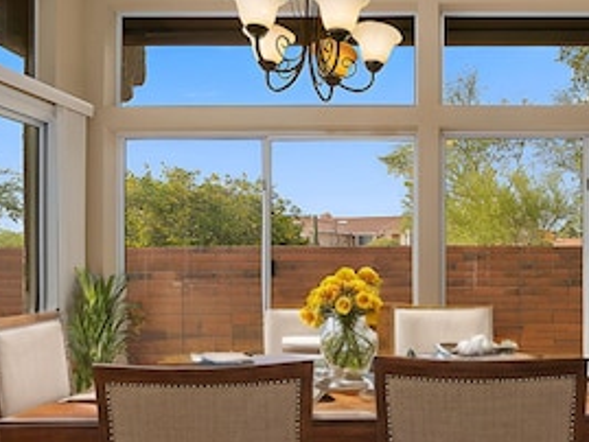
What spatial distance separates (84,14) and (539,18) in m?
2.55

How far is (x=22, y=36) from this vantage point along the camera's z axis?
13.7 feet

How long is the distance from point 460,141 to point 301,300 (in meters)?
1.27

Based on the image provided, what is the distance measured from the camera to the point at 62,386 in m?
2.74

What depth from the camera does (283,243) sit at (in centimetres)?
444

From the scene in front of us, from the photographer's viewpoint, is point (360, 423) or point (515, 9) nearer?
point (360, 423)

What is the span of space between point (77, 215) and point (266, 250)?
1008 millimetres

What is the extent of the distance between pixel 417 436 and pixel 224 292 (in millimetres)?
2953

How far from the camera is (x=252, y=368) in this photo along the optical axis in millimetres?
1544

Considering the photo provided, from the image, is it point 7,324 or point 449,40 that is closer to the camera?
point 7,324

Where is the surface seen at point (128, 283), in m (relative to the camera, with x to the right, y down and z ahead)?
(-0.91, 0.36, 4.55)

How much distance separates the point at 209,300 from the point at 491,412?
10.0ft

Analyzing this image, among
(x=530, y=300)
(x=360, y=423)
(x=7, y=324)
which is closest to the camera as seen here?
(x=360, y=423)

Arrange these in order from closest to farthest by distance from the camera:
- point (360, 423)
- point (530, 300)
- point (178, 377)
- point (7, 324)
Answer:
1. point (178, 377)
2. point (360, 423)
3. point (7, 324)
4. point (530, 300)

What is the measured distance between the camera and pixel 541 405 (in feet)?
5.00

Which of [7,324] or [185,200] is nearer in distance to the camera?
[7,324]

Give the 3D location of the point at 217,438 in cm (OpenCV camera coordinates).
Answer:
(-15, 44, 157)

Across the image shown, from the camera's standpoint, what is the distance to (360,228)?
4378 mm

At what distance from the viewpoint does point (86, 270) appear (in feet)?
14.5

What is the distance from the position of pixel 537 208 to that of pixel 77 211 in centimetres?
251

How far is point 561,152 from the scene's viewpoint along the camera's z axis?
4.20 metres

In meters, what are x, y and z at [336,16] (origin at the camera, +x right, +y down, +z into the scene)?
(0.14, -0.64, 2.47)

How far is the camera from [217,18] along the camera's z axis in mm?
4566
